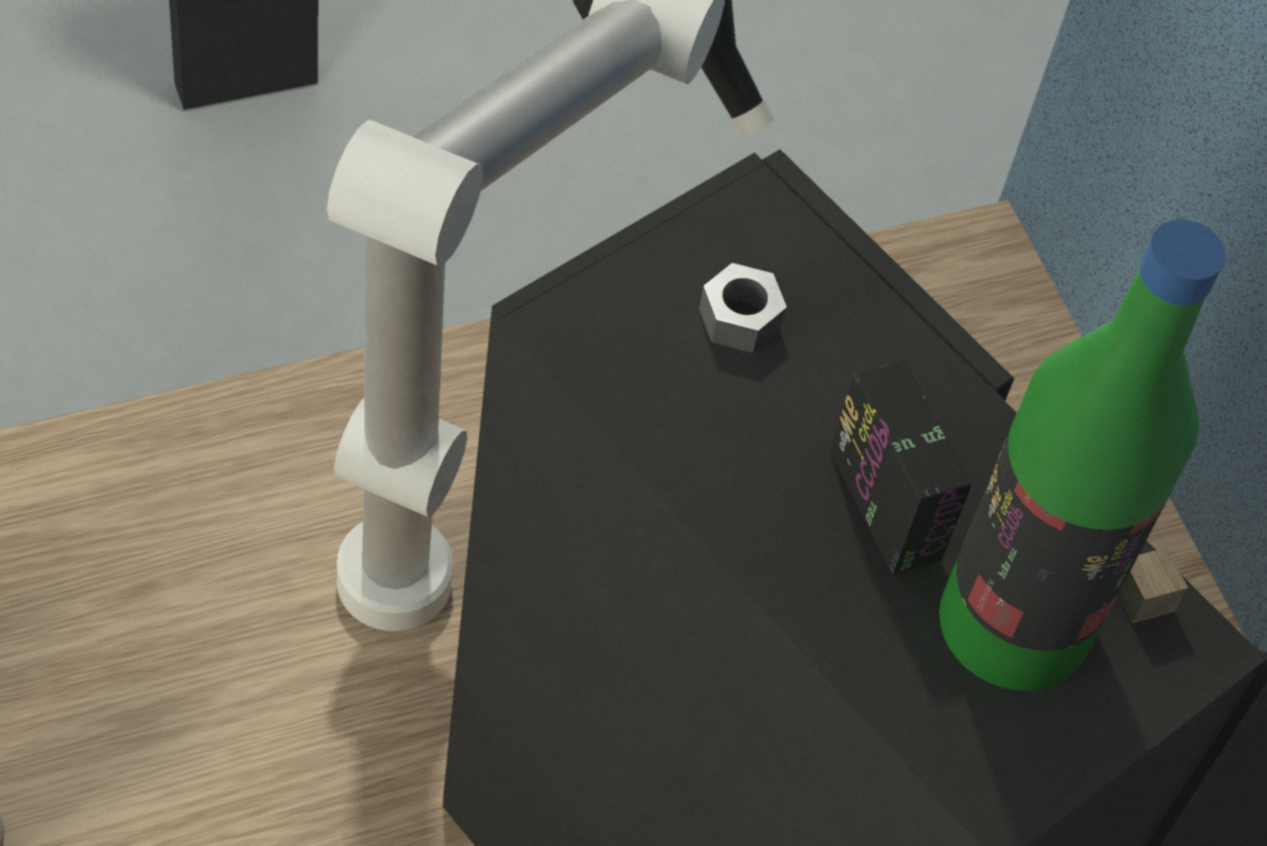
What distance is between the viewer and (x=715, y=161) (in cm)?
325.7

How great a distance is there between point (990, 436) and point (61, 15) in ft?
7.29

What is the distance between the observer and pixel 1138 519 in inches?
44.04

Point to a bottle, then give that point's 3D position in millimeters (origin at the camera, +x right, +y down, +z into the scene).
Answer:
(1083,476), at (192, 23, 1090)

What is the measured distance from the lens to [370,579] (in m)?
1.88

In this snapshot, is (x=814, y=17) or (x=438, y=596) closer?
(x=438, y=596)

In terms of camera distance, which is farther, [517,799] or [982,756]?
[517,799]

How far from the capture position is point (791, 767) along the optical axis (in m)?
1.32

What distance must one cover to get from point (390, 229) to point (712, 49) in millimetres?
525

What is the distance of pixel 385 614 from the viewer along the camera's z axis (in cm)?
187.4

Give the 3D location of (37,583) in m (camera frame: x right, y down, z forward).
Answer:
(-0.440, 0.119, 1.889)

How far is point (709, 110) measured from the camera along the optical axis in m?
3.30

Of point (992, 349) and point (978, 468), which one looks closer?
point (978, 468)

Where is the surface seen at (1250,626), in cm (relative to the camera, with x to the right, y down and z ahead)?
(47.3, 15.6, 196.1)

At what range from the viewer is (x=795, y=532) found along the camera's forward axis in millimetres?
1279

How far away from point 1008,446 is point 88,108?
226.4 centimetres

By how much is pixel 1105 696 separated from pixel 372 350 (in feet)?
1.91

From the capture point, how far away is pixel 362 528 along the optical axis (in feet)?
6.25
